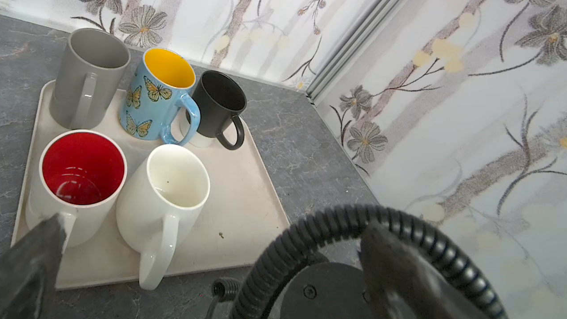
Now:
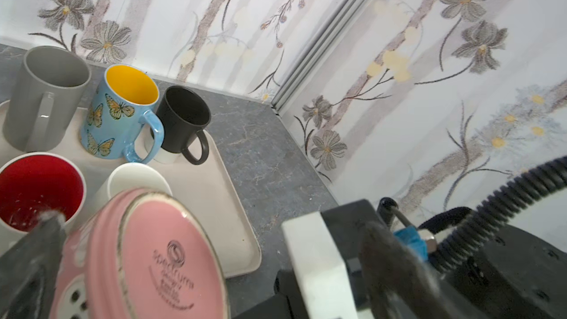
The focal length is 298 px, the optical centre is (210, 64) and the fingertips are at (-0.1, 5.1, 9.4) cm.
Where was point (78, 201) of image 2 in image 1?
[119, 179]
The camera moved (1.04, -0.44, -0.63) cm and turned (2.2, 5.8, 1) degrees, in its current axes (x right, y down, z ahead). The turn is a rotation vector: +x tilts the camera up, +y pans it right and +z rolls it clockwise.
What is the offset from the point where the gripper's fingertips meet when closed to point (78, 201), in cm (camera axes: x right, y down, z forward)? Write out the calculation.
Match in image 1: (119, 179)
Lens distortion: small
Corrected for the turn = (119, 179) rotated by (-2.2, -5.8, -1) degrees = (85, 199)
Disparity in x = 85 - 78 = 7 px, too small to triangulate
Depth by eye: about 30.2 cm
Right of the camera: about -13.5 cm
Down from the camera: about 13.0 cm
From the fingertips = (right, down, depth) - fingertips = (-13.5, 13.0, 30.2) - (-0.1, 5.1, 9.4) = (-13.4, 7.9, 20.8) cm
Between the fingers? no
